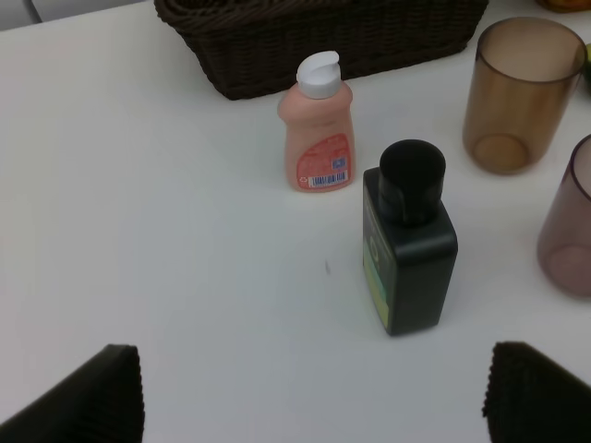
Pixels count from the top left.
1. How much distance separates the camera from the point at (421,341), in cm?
Around 37.5cm
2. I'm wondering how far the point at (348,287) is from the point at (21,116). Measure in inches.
Around 13.7in
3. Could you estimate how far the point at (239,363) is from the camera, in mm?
Around 375mm
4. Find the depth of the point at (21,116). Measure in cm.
Around 52.6cm
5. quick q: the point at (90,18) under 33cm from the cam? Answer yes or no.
No
